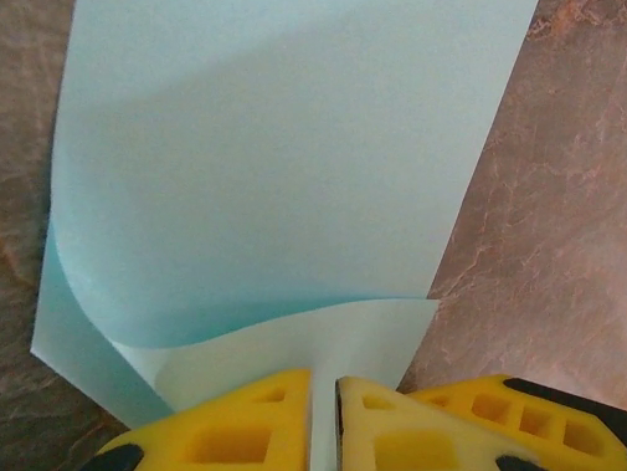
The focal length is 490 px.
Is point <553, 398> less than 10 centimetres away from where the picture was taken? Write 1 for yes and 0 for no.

0

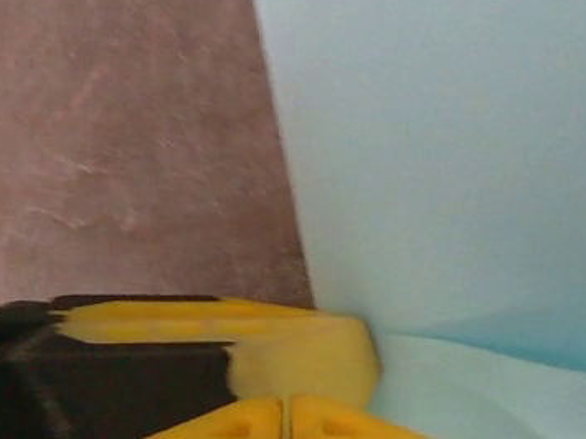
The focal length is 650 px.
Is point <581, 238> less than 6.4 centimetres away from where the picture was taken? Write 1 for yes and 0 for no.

0

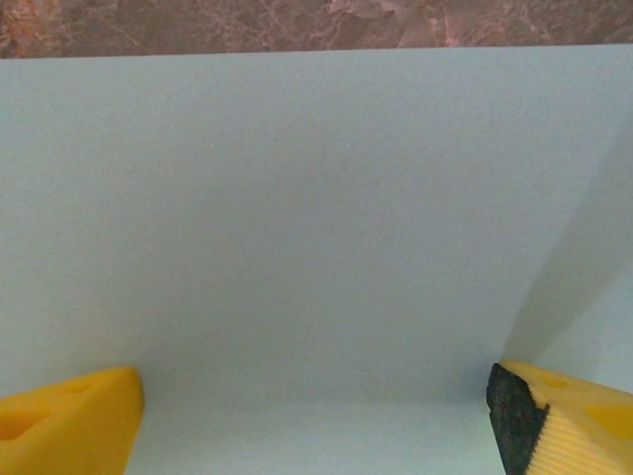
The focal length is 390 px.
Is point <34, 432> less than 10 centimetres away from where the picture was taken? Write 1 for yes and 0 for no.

1

